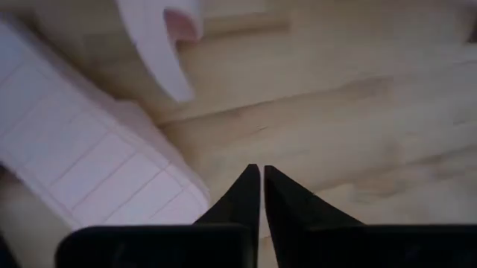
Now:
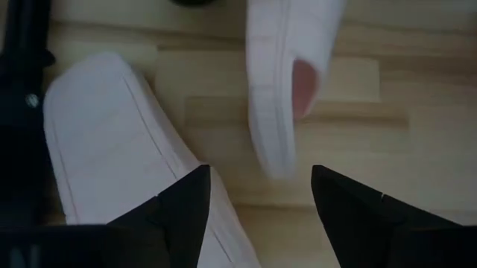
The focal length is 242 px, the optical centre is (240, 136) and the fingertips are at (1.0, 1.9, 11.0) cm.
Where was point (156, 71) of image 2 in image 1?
[36, 14]
